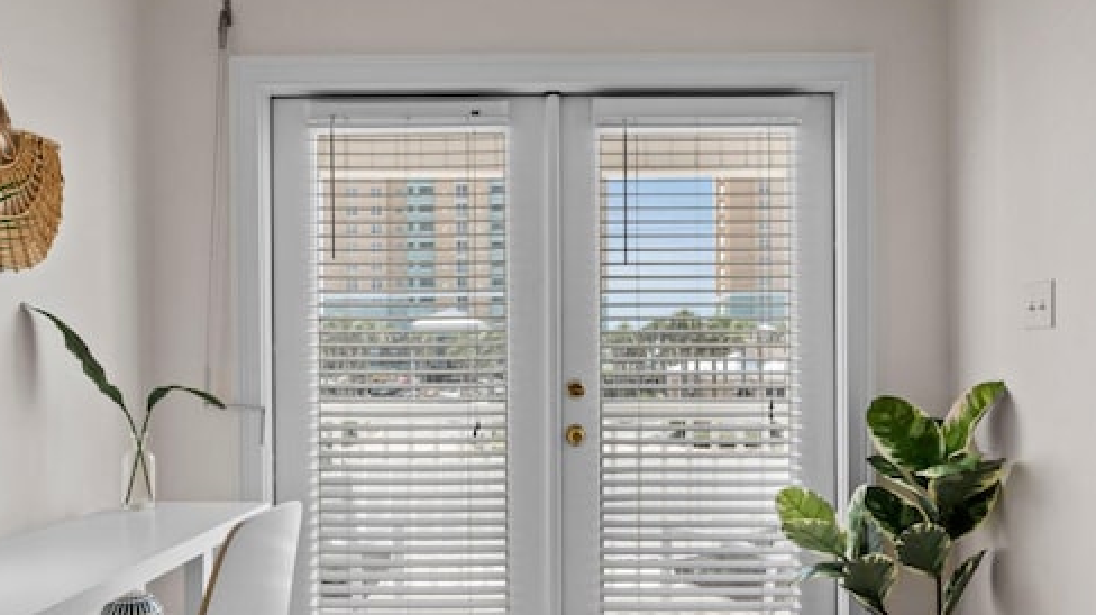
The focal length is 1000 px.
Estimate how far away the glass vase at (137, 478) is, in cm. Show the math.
Endpoints: (131, 443), (131, 506)
Actual size ≈ 16.6 cm
Size in pixels = 506 - 443 = 63 px
Distance from the camera = focal length * actual size / size in pixels = 1000 * 16.6 / 63 = 263.5 cm
